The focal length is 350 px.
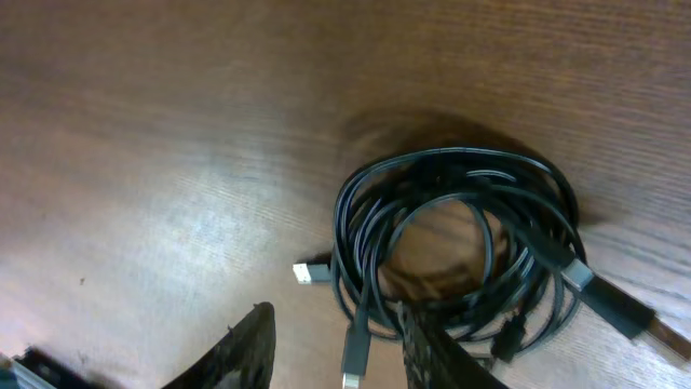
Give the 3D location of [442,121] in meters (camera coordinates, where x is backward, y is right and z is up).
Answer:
(-0.155, 0.044, 0.032)

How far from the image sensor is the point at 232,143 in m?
0.206

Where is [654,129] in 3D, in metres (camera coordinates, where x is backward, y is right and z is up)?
(-0.127, 0.114, 0.024)

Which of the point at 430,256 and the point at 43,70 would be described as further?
the point at 43,70

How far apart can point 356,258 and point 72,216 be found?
0.276 meters

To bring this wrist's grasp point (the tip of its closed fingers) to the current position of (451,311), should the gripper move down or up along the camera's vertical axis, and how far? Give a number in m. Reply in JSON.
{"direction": "down", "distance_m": 0.024}

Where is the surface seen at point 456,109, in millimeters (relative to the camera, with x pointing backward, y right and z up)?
(-151, 49, 37)

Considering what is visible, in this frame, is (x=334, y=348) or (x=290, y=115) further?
(x=334, y=348)

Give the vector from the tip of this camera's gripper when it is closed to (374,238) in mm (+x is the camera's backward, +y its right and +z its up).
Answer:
(-69, 15, 14)

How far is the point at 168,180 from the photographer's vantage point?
23.8 cm

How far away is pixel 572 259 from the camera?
0.126 m

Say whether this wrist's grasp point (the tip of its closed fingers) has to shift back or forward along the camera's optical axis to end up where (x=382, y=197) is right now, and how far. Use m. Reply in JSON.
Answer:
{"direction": "forward", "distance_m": 0.068}

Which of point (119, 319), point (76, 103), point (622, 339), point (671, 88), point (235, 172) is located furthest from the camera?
point (119, 319)

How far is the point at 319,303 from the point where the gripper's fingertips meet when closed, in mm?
130

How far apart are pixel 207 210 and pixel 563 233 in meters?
0.200

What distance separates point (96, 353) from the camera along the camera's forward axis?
0.371 meters

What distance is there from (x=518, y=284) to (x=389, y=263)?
0.063m

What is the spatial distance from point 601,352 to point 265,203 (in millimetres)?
186

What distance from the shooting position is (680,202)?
0.428ft

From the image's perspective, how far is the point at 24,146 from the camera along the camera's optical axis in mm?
296

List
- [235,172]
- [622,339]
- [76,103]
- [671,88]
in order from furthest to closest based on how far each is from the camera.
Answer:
[76,103] → [235,172] → [622,339] → [671,88]

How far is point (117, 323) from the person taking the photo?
1.089ft

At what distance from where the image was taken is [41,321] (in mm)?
400

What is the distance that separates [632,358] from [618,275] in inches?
1.65

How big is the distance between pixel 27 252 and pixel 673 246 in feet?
1.659

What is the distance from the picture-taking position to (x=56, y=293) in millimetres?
361

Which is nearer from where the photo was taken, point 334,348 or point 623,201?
point 623,201
